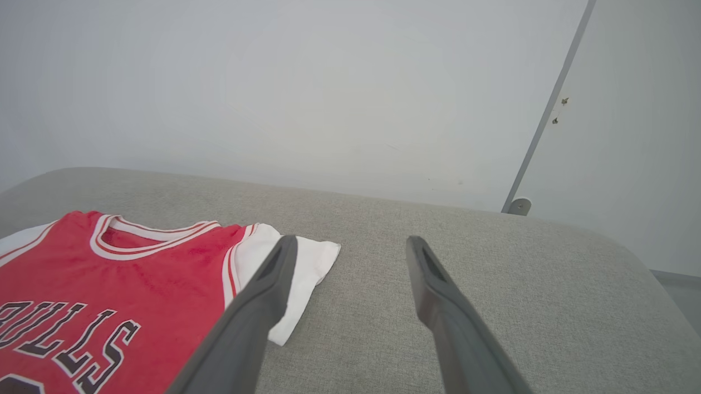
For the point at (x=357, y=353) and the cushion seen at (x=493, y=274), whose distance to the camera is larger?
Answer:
the cushion seen at (x=493, y=274)
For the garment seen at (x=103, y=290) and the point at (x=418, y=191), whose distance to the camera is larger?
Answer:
the point at (x=418, y=191)
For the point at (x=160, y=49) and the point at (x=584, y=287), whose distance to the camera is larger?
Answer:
the point at (x=160, y=49)
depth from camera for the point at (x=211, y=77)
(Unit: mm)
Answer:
530 millimeters.
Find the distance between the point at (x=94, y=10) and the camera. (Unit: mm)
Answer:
Depth: 484 millimeters.
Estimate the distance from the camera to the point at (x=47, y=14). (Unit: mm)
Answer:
That's 492 millimeters.
